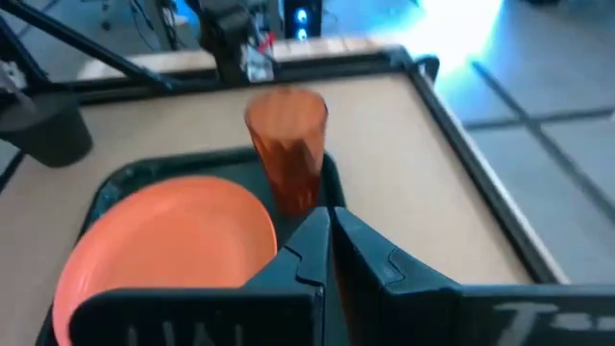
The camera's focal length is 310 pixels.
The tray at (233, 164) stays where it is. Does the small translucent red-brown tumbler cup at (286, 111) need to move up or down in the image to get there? down
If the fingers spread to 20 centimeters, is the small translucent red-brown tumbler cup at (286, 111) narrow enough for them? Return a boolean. True
